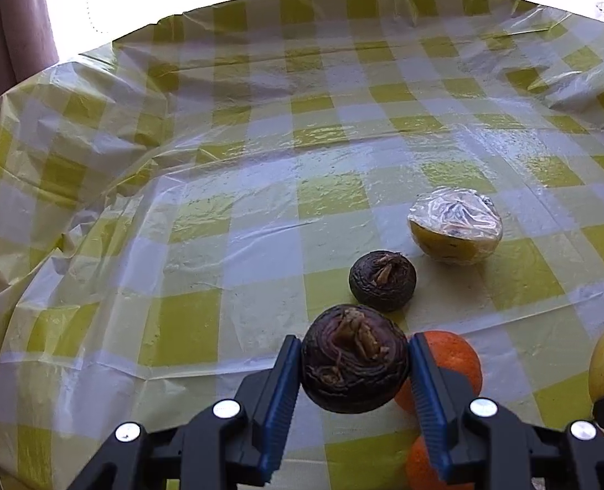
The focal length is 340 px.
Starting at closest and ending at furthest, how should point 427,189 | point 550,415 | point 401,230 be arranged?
point 550,415 < point 401,230 < point 427,189

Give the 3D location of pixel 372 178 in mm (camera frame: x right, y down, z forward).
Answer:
(61, -59, 293)

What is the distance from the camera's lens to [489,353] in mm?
162

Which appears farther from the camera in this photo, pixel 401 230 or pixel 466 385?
pixel 401 230

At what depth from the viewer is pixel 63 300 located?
23.3 cm

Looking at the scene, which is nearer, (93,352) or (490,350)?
(490,350)

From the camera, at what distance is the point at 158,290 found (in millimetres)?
237

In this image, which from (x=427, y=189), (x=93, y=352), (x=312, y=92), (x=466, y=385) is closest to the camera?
(x=466, y=385)

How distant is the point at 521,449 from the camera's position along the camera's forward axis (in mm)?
52

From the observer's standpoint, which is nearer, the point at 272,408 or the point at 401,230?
the point at 272,408

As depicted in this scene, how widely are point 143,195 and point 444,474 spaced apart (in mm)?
355

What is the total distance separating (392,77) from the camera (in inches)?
18.04

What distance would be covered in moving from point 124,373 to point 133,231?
14.4 cm

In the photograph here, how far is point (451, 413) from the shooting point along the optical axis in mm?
70

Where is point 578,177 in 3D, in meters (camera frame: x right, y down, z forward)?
(0.275, -0.074, 0.258)

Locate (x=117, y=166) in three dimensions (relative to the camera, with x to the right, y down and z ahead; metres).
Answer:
(-0.239, -0.100, 0.385)

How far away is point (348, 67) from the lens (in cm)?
47.6

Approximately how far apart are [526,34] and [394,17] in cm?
24.3

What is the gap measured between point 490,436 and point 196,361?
0.566 feet

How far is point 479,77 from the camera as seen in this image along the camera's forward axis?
43.5cm

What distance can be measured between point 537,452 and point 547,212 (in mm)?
243

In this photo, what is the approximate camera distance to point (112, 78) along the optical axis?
1.317ft

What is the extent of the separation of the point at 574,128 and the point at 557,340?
35.5 centimetres
